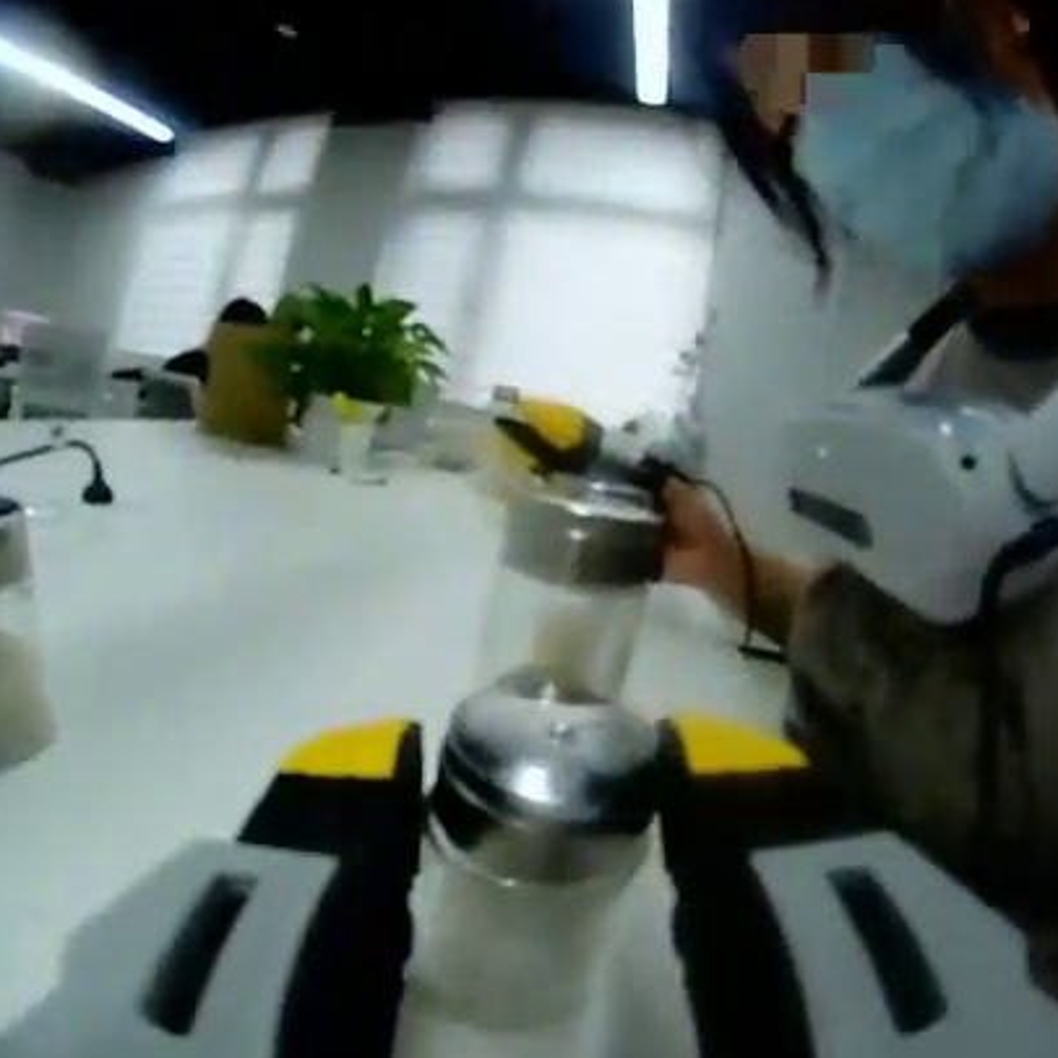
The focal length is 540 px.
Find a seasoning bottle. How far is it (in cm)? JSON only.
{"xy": [543, 796], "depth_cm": 8.2}
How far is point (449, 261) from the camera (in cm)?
270.2
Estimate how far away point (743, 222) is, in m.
2.287
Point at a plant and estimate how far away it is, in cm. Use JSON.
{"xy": [358, 345], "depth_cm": 98.4}
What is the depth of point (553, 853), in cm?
7.8
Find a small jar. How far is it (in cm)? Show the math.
Pixel: (585, 540)
Endpoints: (498, 568), (643, 600)
Size in the image = sqrt((643 - 498)**2 + (600 - 568)**2) = 148 px
Physical size ~ 5.1 cm
Depth = focal length * physical size / size in the image = 540 * 5.1 / 148 = 18.6 cm
